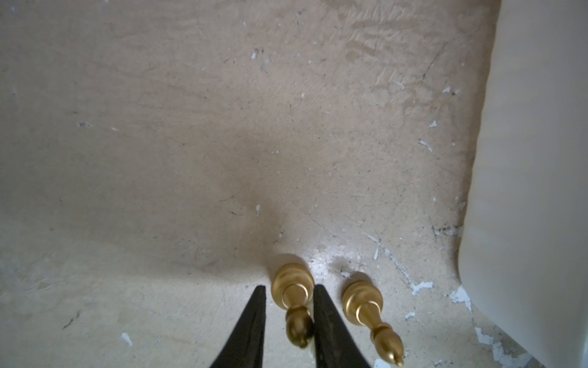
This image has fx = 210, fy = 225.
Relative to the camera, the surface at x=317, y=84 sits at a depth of 11.4 centimetres.
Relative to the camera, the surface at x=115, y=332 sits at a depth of 11.8 centimetres.
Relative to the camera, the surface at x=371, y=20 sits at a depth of 11.3 centimetres.
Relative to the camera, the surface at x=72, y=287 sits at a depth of 11.2 centimetres.
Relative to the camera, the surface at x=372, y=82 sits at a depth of 11.7 centimetres.
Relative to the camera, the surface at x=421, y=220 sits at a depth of 13.1 centimetres.
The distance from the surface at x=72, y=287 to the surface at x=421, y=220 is 20.5 centimetres.
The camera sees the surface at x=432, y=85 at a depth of 12.1 centimetres.
